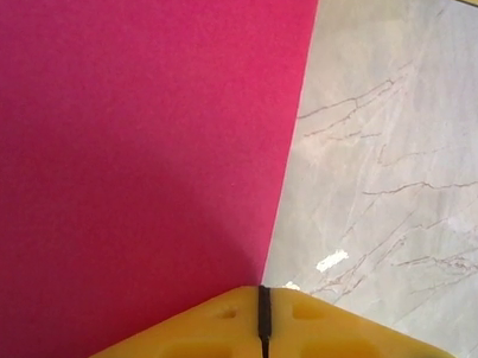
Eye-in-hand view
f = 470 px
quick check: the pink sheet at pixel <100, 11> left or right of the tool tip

left

